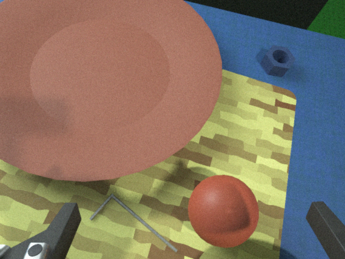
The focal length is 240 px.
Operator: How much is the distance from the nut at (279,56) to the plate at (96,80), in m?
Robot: About 0.222 m.
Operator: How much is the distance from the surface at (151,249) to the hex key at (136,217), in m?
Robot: About 0.030 m.
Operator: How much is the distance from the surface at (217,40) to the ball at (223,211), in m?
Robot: About 0.225 m.
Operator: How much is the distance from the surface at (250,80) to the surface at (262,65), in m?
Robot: About 0.028 m.
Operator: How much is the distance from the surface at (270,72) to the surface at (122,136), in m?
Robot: About 0.191 m.
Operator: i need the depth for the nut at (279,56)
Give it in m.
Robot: About 0.297 m.
